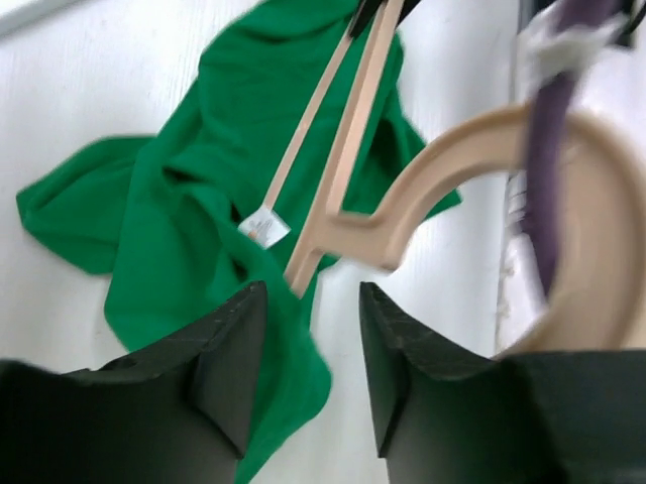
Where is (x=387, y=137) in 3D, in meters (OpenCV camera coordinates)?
(0.055, -0.100, 0.357)

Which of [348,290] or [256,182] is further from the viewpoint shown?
[348,290]

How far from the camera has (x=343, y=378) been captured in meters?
0.368

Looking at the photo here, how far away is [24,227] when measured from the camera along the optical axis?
0.318m

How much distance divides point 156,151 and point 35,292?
6.59 inches

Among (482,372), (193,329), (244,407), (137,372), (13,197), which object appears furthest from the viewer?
(13,197)

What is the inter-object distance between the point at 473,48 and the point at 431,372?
1.393 ft

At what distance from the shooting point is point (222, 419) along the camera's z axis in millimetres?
96

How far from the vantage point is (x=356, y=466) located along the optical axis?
36.6 cm

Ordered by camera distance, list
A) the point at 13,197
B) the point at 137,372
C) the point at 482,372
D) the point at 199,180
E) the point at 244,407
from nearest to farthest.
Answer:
the point at 482,372 → the point at 137,372 → the point at 244,407 → the point at 199,180 → the point at 13,197

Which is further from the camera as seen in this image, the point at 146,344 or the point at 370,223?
the point at 146,344

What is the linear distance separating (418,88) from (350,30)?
7.98 inches

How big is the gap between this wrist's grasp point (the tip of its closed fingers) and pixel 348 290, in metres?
0.226

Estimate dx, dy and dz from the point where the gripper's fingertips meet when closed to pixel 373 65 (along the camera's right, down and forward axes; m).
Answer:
(0.027, -0.098, 0.027)

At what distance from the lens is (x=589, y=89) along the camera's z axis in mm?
406

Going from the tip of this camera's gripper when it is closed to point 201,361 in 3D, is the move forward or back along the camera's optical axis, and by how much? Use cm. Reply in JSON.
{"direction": "back", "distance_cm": 6.9}

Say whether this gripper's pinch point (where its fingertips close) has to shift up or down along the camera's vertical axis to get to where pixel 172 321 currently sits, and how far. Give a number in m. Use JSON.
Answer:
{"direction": "down", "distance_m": 0.043}

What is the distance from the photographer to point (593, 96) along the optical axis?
407 mm

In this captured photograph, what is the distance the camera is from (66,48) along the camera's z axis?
0.353 metres

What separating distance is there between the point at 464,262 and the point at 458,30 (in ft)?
0.774

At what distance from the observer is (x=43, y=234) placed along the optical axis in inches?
12.48

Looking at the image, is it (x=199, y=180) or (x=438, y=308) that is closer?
(x=199, y=180)

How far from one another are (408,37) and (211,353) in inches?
15.68

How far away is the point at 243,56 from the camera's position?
12.89 inches

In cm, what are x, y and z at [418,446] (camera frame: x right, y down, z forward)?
(1.6, 3.4, 6.6)

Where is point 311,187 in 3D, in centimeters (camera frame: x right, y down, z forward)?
(-1.2, -5.1, 33.4)

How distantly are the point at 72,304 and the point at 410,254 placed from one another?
0.309m
